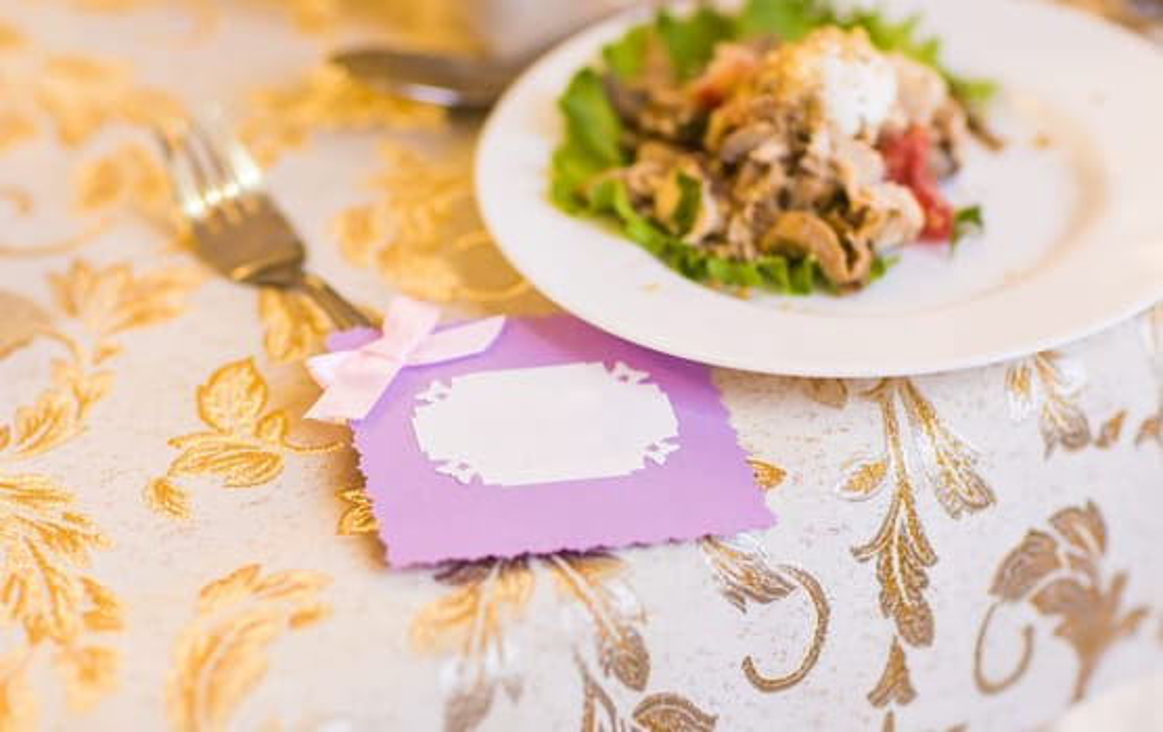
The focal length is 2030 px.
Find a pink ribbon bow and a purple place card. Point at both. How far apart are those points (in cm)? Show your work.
Pink ribbon bow: at (392, 356), depth ≈ 47.0 cm
Purple place card: at (553, 450), depth ≈ 44.5 cm
Gap across the image ≈ 4.3 cm
Depth gap = 47.0 - 44.5 = 2.5 cm
Straight-line distance = sqrt(gap across the image^2 + depth gap^2) = sqrt(4.3^2 + 2.5^2) = 5.0 cm
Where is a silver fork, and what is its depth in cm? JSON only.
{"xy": [241, 218], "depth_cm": 53.7}
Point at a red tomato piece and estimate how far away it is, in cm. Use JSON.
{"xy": [919, 180], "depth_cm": 50.7}
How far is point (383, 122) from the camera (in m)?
0.588
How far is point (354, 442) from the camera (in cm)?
45.2
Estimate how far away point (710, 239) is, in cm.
50.1
